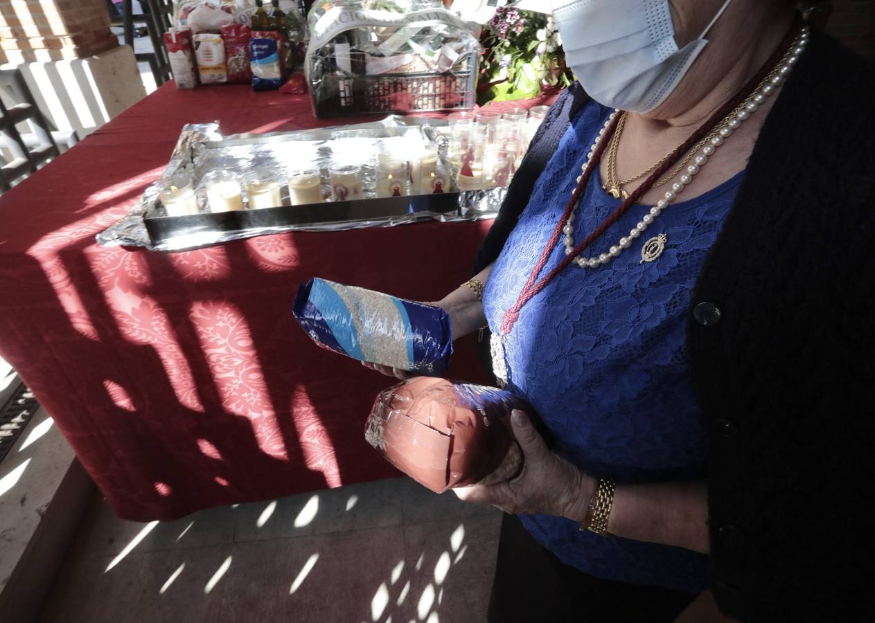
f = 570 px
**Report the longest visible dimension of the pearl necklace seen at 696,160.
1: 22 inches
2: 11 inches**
2: 11 inches

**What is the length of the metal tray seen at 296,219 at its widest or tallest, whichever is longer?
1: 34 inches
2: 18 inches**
2: 18 inches

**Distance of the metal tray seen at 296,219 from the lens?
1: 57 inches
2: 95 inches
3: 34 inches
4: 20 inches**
3: 34 inches

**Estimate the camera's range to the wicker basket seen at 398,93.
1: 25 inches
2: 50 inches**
2: 50 inches

